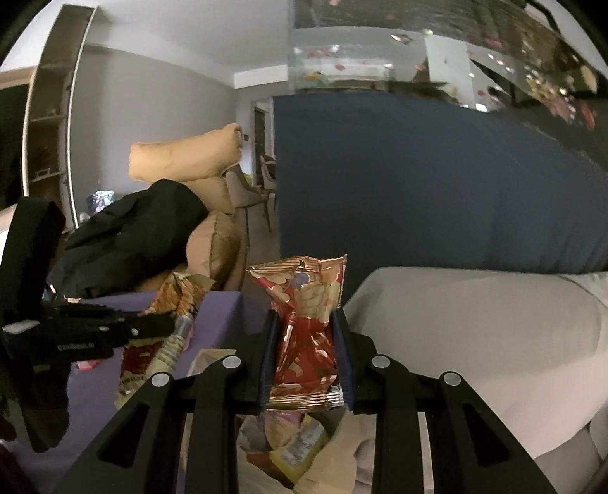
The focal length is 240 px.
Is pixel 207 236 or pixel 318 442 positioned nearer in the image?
pixel 318 442

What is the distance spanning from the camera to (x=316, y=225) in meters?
0.381

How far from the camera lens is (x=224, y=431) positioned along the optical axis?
0.046 meters

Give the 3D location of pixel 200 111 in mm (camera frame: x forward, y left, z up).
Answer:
(3011, 1585, 2094)

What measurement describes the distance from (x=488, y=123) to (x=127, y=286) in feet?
2.971

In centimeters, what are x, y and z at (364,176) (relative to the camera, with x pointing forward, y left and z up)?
(33.7, -8.8, 10.5)

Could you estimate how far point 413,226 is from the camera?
34.5 cm

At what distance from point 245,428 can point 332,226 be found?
331 mm

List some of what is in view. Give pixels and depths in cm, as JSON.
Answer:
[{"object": "crumpled red snack wrapper", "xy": [308, 307], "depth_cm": 11.4}]

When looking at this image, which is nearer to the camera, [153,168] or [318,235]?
[318,235]

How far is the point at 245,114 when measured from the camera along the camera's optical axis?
427.5 centimetres

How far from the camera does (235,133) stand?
1027 millimetres

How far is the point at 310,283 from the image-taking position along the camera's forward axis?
0.123 meters

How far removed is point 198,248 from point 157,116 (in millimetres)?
2744

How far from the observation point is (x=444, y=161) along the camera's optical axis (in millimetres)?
300

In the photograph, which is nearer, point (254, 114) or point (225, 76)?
point (225, 76)

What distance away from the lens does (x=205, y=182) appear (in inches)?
41.18

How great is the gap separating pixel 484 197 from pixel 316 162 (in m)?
0.278
